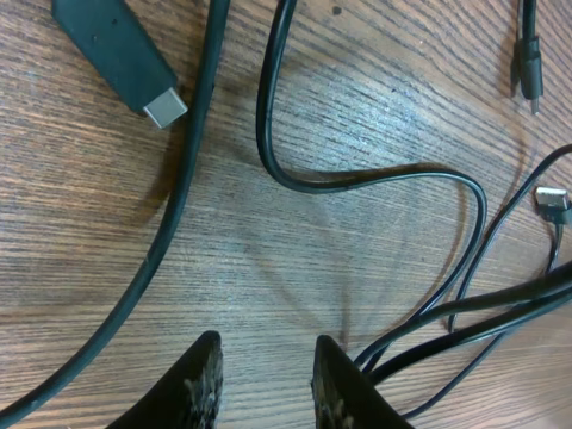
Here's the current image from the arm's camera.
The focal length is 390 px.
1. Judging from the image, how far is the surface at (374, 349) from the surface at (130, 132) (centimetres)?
16 centimetres
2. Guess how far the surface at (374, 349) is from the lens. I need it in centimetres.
19 centimetres
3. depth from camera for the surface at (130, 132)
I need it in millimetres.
87 millimetres
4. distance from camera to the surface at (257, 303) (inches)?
5 inches
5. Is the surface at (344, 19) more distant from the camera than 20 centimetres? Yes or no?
No
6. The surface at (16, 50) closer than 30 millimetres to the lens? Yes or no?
No
